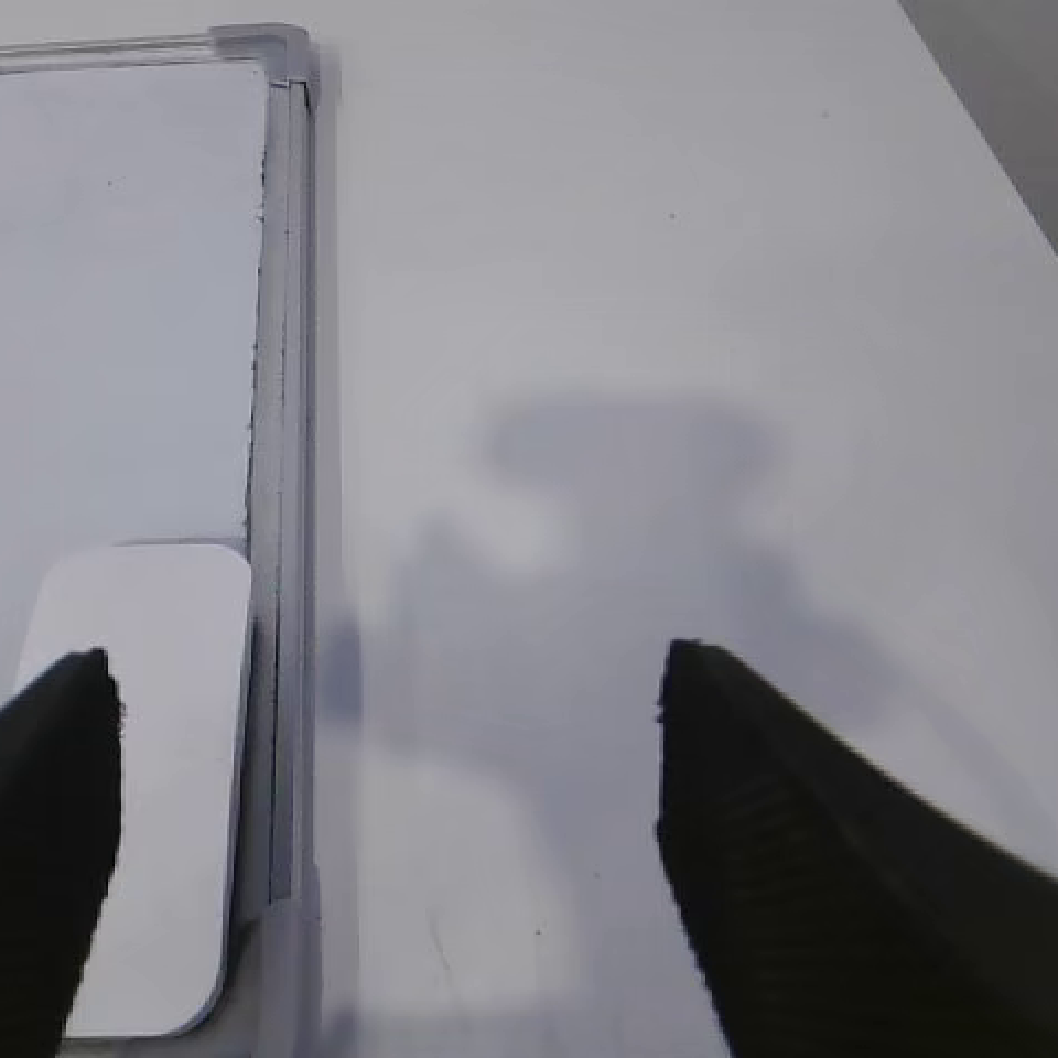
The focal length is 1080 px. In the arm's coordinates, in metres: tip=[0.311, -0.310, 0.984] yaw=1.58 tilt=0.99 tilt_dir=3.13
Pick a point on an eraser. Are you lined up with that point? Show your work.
Eraser: pixel (159, 772)
Where the gripper would land if it went straight down: (346, 985)
Offset right in the picture ≈ -0.049 m
Offset up in the picture ≈ 0.043 m
Picture right, in the arm's axes = (cos(yaw), sin(yaw)) = (cos(1.58), sin(1.58)) = (-0.009, 1.000)
Picture up, in the arm's axes = (-sin(yaw), cos(yaw)) = (-1.000, -0.009)
Move = offset right × picture right + offset up × picture up = -0.049 × (-0.009, 1.000) + 0.043 × (-1.000, -0.009) = (-0.043, -0.049) m
Target = tip + move = (0.311, -0.310) + (-0.043, -0.049) = (0.268, -0.359) m
Length of the move = √((-0.043)² + (-0.049)²) = 0.065 m
Lined up (within 0.02 m)? 0.065 ≥ 0.02, so no
